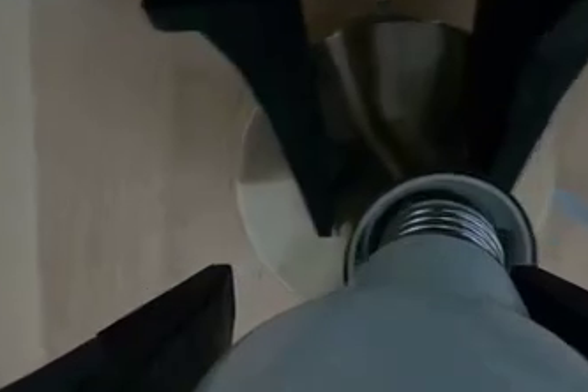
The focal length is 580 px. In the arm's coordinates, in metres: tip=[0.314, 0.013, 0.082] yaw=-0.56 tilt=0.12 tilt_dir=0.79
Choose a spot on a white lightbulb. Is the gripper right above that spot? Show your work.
White lightbulb: pixel (428, 380)
Spot straight below the gripper: (367, 268)
Gap right in the image ≈ 0.000 m
Gap up in the image ≈ 0.012 m (measured in the arm's xy plane; from this camera angle, the point appears below the landing spot)
Image right, in the arm's axes = (cos(yaw), sin(yaw)) = (cos(-0.56), sin(-0.56)) = (0.847, -0.531)
Image up, in the arm's axes = (-sin(yaw), cos(yaw)) = (0.531, 0.847)
Move = gap right * image right + gap up * image up = 0.000 * (0.847, -0.531) + 0.012 * (0.531, 0.847) = (0.006, 0.010) m
New position = tip + move = (0.314, 0.013) + (0.006, 0.010) = (0.320, 0.023) m
Length of the move = sqrt(0.006^2 + 0.010^2) = 0.012 m
Lined up (within 0.02 m)? 0.012 < 0.02, so yes
